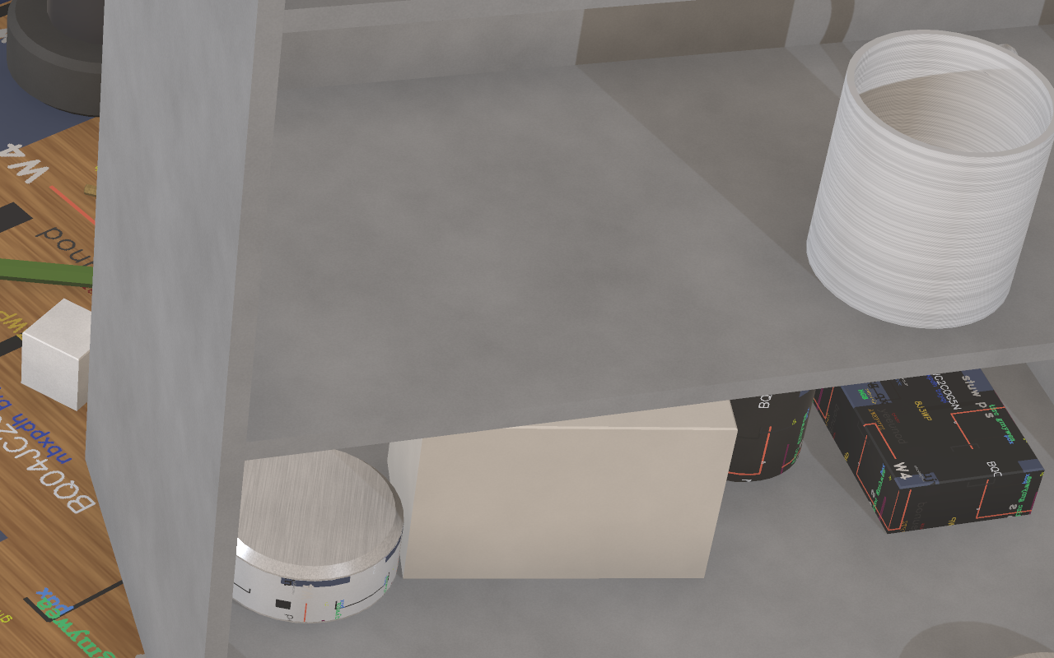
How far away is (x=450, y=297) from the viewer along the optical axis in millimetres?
1186

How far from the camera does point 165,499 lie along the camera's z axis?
121.3 centimetres

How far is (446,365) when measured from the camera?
45.43 inches

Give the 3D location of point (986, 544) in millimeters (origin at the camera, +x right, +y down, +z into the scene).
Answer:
(214, 101, 1401)

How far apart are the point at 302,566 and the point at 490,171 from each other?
0.618 ft

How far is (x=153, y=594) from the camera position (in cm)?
126.0

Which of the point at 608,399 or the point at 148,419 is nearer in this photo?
the point at 608,399

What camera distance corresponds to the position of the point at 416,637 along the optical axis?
4.294 ft

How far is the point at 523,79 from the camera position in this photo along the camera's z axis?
1.307 metres

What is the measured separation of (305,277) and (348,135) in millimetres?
98

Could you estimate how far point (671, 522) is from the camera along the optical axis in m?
1.333

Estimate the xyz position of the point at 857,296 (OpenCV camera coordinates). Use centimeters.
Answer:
(13.3, -1.3, 120.9)

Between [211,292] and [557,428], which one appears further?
[557,428]

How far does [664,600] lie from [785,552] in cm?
6.9

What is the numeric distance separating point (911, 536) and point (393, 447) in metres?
0.246

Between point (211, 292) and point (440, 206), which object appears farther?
point (440, 206)

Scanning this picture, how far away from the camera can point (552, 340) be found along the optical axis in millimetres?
1173
